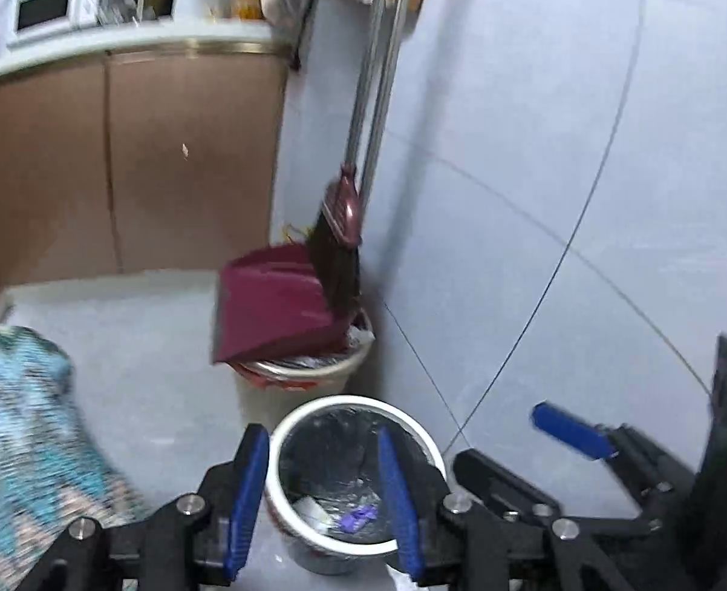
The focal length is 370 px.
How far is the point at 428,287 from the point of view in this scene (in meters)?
0.578

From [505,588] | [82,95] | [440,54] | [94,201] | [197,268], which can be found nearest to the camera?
[505,588]

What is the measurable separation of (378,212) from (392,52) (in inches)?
13.22

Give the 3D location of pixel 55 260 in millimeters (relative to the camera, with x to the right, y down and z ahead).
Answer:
(-886, -132, 809)

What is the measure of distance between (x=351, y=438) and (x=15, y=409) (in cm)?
47.9

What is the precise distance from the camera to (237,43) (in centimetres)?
70.2

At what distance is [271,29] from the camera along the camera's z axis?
0.702 m

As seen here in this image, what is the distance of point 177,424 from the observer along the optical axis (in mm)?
698

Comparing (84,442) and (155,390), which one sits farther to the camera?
(155,390)

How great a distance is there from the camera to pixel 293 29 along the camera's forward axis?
0.658 meters

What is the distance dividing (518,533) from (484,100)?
0.485 metres

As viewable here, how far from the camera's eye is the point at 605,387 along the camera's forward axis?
0.291 meters

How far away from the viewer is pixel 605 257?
29.2 centimetres

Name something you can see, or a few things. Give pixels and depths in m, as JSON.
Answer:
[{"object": "full white bin", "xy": [329, 368], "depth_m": 0.567}, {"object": "pale grey tiled floor", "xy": [160, 352], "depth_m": 0.852}, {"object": "maroon plastic dustpan", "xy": [274, 310], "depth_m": 0.624}]

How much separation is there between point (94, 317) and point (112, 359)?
0.655 feet

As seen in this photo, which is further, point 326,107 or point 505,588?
point 326,107

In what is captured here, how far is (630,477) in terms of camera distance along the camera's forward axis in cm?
14.3

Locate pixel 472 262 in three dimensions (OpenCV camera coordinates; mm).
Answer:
(144, -45, 479)
